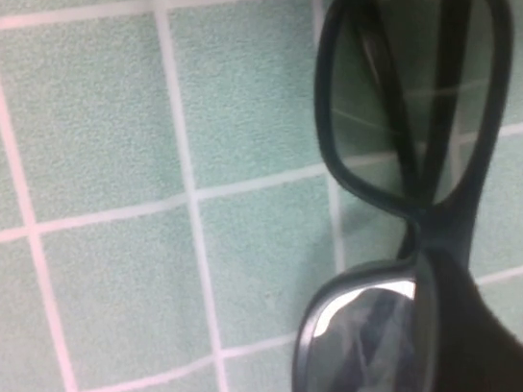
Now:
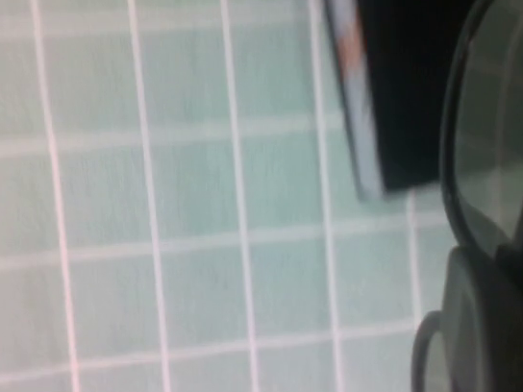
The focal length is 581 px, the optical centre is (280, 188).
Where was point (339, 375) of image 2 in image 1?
[204, 254]
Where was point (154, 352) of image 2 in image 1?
out of view
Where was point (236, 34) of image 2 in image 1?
out of view
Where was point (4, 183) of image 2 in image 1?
out of view
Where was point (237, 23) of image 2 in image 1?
out of view
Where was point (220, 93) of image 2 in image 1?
out of view
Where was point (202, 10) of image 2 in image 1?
out of view
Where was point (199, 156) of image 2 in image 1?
out of view
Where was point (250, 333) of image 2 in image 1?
[22, 206]
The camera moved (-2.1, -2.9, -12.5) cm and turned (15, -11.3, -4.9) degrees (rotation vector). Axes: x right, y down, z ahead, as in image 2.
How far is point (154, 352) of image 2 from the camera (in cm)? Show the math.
Same point in image 1: out of view, so can't triangulate
Depth by eye ≈ 26.6 cm
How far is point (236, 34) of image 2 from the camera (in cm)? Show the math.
Same point in image 1: out of view, so can't triangulate
Depth by eye ≈ 26.3 cm
